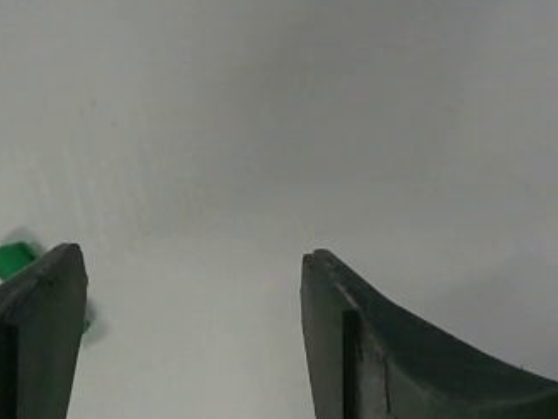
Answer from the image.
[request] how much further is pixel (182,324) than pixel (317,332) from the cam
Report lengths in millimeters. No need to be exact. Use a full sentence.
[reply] The distance from the camera to pixel (182,324) exceeds that to pixel (317,332) by 98 millimetres.
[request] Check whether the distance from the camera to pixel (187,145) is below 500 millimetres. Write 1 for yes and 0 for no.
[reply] 1
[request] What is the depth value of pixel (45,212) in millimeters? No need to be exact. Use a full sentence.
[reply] The image puts pixel (45,212) at a depth of 231 millimetres.
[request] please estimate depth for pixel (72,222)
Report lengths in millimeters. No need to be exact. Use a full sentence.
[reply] Pixel (72,222) has a depth from the camera of 231 millimetres.
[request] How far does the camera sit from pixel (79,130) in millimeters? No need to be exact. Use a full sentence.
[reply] Looking through the camera, pixel (79,130) is about 232 millimetres away.
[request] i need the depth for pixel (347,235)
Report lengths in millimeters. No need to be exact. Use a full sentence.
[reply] The z-distance from the camera to pixel (347,235) is 230 millimetres.
